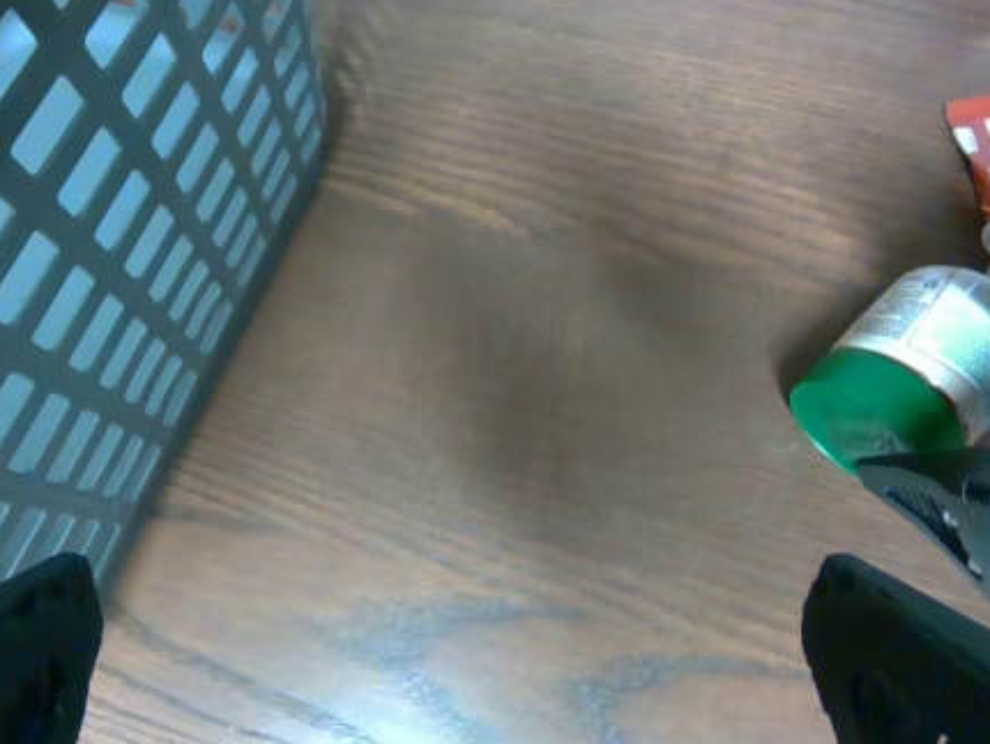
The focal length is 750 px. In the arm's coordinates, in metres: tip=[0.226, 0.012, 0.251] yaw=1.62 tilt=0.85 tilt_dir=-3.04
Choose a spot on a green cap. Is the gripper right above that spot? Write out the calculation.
Green cap: pixel (866, 406)
Spot straight below the gripper: (474, 625)
Offset right in the picture ≈ 0.160 m
Offset up in the picture ≈ 0.082 m
Picture right, in the arm's axes = (cos(yaw), sin(yaw)) = (cos(1.62), sin(1.62)) = (-0.049, 0.999)
Picture up, in the arm's axes = (-sin(yaw), cos(yaw)) = (-0.999, -0.049)
Move = offset right × picture right + offset up × picture up = 0.160 × (-0.049, 0.999) + 0.082 × (-0.999, -0.049) = (-0.090, 0.156) m
Target = tip + move = (0.226, 0.012) + (-0.090, 0.156) = (0.136, 0.168) m
Length of the move = √((-0.090)² + 0.156²) = 0.180 m
Lined up (within 0.02 m)? 0.180 ≥ 0.02, so no
